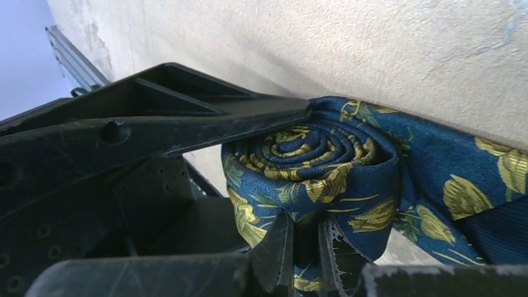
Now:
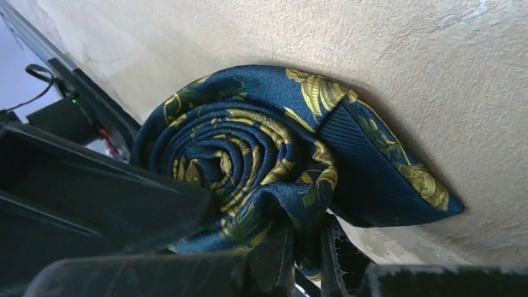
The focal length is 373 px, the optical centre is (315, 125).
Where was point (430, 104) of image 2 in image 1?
[462, 114]
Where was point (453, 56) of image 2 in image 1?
[483, 75]
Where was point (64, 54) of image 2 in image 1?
[109, 81]
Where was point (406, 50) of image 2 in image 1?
[446, 72]
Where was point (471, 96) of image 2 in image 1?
[496, 106]
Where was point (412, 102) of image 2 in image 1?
[447, 113]
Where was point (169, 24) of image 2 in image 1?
[235, 52]
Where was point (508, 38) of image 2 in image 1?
[524, 61]
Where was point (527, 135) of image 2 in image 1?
out of view
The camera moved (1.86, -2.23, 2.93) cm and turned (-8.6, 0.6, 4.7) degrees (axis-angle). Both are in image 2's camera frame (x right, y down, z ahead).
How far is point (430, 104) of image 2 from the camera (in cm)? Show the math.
In image 1: (462, 114)
Lens distortion: small
With the camera's turn undone = (462, 114) rotated by (8.6, -0.6, -4.7) degrees = (456, 45)
Shift in y = 45 - 104 = -59 px
Pixels from centre = 45 - 125 = -80 px
Depth = (focal length × move down - pixels from centre × move ahead) / shift = (373 × (-2.23) - (-80) × 2.93) / (-59) = (-831.79 - (-234.4)) / (-59) = -597.39 / (-59) = 10.1 cm
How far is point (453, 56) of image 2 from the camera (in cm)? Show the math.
In image 1: (483, 75)
Lens distortion: small
With the camera's turn undone = (483, 75) rotated by (8.6, -0.6, -4.7) degrees = (477, 3)
Shift in y = 3 - 56 = -53 px
Pixels from centre = 3 - 125 = -122 px
Depth = (focal length × move down - pixels from centre × move ahead) / shift = (373 × (-2.23) - (-122) × 2.93) / (-53) = (-831.79 - (-357.46)) / (-53) = -474.33 / (-53) = 8.9 cm
